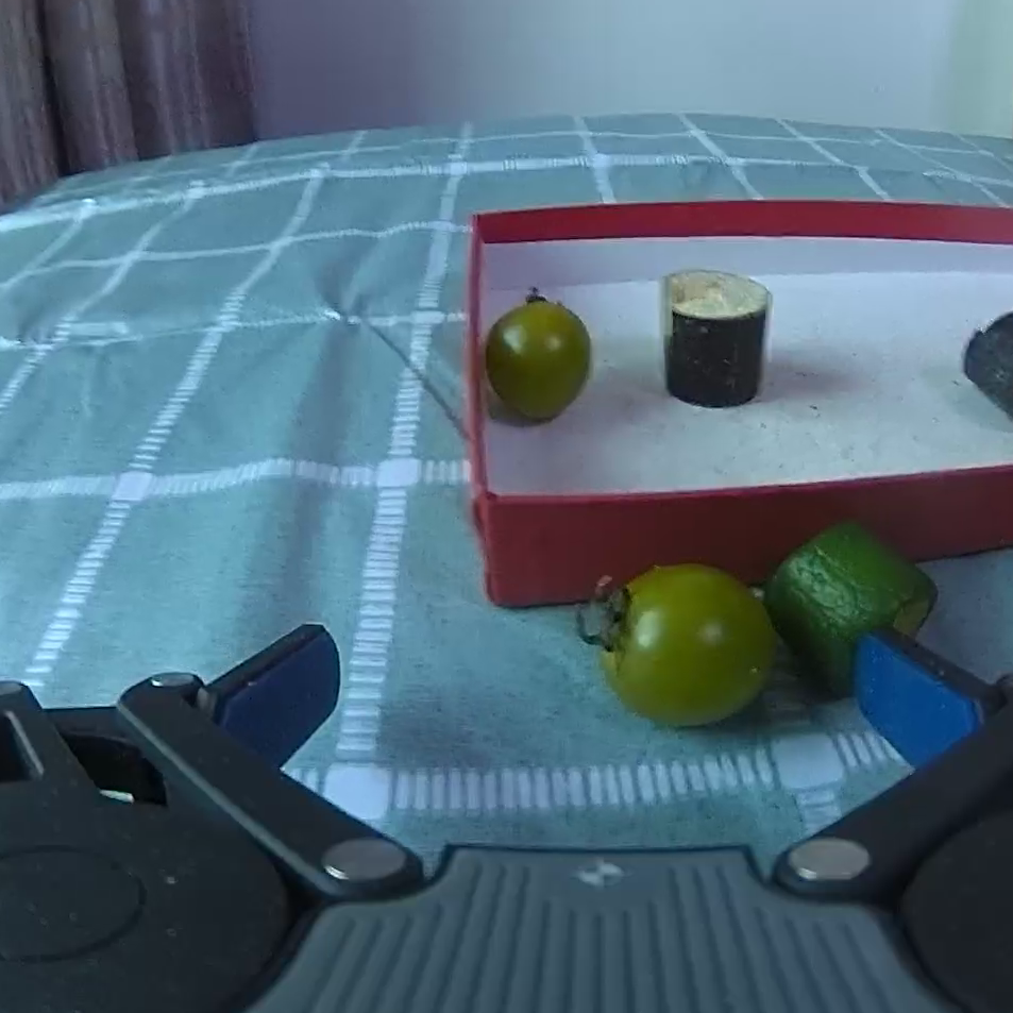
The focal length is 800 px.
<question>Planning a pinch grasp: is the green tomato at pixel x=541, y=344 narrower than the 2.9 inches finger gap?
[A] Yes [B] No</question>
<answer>[A]</answer>
